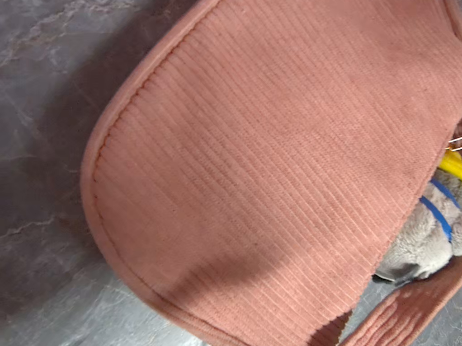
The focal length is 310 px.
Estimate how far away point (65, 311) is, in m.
0.131
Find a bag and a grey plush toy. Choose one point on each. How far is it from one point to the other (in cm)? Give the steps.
Bag: pixel (283, 155), depth ≈ 13.4 cm
Grey plush toy: pixel (430, 236), depth ≈ 15.3 cm
Offset in the image plane ≈ 8.2 cm
Depth offset = 15.3 - 13.4 = 1.9 cm
Distance = √(offset in the image plane² + depth offset²) = √(8.2² + 1.9²) = 8.4 cm
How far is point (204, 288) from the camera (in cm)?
12.9
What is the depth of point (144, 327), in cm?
14.6
